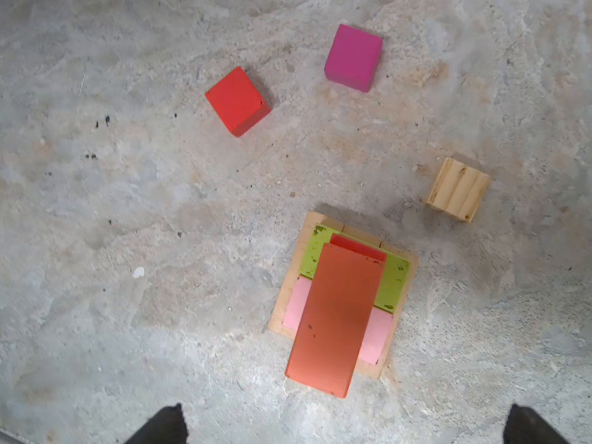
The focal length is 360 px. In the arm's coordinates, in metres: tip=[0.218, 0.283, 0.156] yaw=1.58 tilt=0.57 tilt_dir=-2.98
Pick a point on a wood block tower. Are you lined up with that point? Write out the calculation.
Wood block tower: at (336, 315)
Spot straight below the gripper: (354, 358)
Gap right in the picture ≈ -0.008 m
Gap up in the picture ≈ 0.017 m
Picture right, in the arm's axes = (cos(yaw), sin(yaw)) = (cos(1.58), sin(1.58)) = (-0.009, 1.000)
Picture up, in the arm's axes = (-sin(yaw), cos(yaw)) = (-1.000, -0.009)
Move = gap right × picture right + gap up × picture up = -0.008 × (-0.009, 1.000) + 0.017 × (-1.000, -0.009) = (-0.017, -0.008) m
Target = tip + move = (0.218, 0.283) + (-0.017, -0.008) = (0.201, 0.275) m
Length of the move = √((-0.017)² + (-0.008)²) = 0.019 m
Lined up (within 0.02 m)? 0.019 < 0.02, so yes
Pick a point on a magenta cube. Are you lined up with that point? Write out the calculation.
Magenta cube: at (352, 56)
Spot straight below the gripper: (354, 358)
Gap right in the picture ≈ -0.004 m
Gap up in the picture ≈ 0.162 m
Picture right, in the arm's axes = (cos(yaw), sin(yaw)) = (cos(1.58), sin(1.58)) = (-0.009, 1.000)
Picture up, in the arm's axes = (-sin(yaw), cos(yaw)) = (-1.000, -0.009)
Move = gap right × picture right + gap up × picture up = -0.004 × (-0.009, 1.000) + 0.162 × (-1.000, -0.009) = (-0.162, -0.005) m
Target = tip + move = (0.218, 0.283) + (-0.162, -0.005) = (0.056, 0.278) m
Length of the move = √((-0.162)² + (-0.005)²) = 0.162 m
Lined up (within 0.02 m)? 0.162 ≥ 0.02, so no
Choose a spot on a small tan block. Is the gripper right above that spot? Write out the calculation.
Small tan block: at (459, 189)
Spot straight below the gripper: (354, 358)
Gap right in the picture ≈ 0.062 m
Gap up in the picture ≈ 0.080 m
Picture right, in the arm's axes = (cos(yaw), sin(yaw)) = (cos(1.58), sin(1.58)) = (-0.009, 1.000)
Picture up, in the arm's axes = (-sin(yaw), cos(yaw)) = (-1.000, -0.009)
Move = gap right × picture right + gap up × picture up = 0.062 × (-0.009, 1.000) + 0.080 × (-1.000, -0.009) = (-0.081, 0.061) m
Target = tip + move = (0.218, 0.283) + (-0.081, 0.061) = (0.137, 0.344) m
Length of the move = √((-0.081)² + 0.061²) = 0.101 m
Lined up (within 0.02 m)? 0.101 ≥ 0.02, so no
